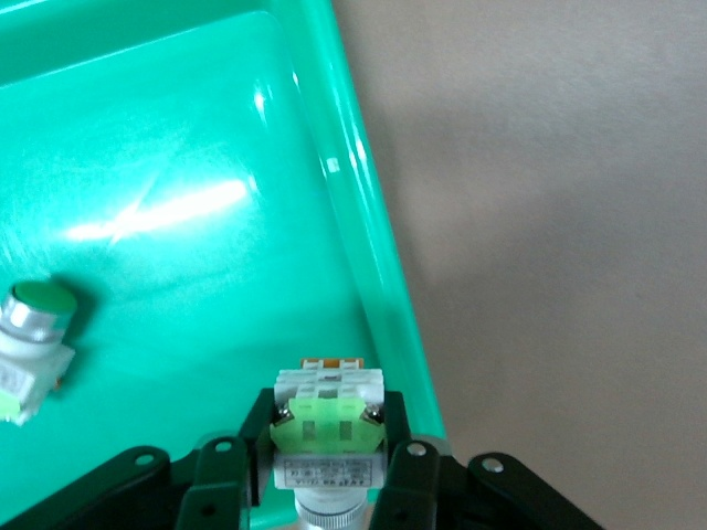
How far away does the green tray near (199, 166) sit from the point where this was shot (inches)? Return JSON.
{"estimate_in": 7.7}
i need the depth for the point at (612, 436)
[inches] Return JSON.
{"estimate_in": 9.2}
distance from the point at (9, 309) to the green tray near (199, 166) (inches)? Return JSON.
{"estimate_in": 3.9}
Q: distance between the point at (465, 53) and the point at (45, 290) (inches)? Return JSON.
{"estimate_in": 8.6}
